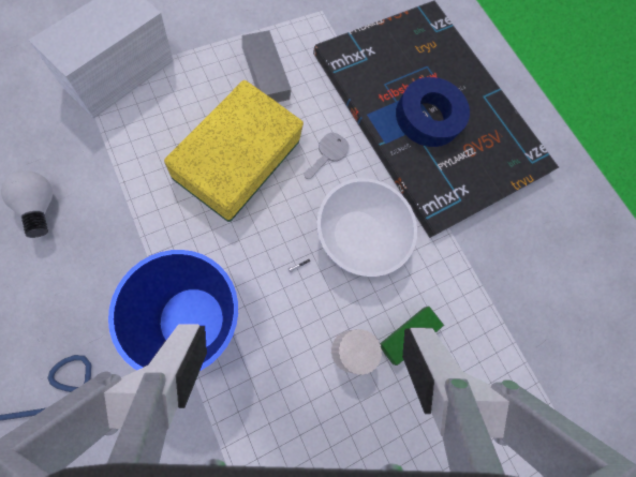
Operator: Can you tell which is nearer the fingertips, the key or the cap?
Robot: cap
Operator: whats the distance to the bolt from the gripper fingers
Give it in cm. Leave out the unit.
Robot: 19.7
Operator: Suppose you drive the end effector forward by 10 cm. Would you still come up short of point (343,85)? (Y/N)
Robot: Y.
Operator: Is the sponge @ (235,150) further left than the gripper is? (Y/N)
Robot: Y.
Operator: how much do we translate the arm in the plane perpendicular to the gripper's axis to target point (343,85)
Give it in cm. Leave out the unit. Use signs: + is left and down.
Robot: -3.8, -11.1
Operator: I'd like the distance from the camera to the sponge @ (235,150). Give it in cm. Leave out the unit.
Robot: 34.8
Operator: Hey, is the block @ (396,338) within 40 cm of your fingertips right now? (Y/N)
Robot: Y.
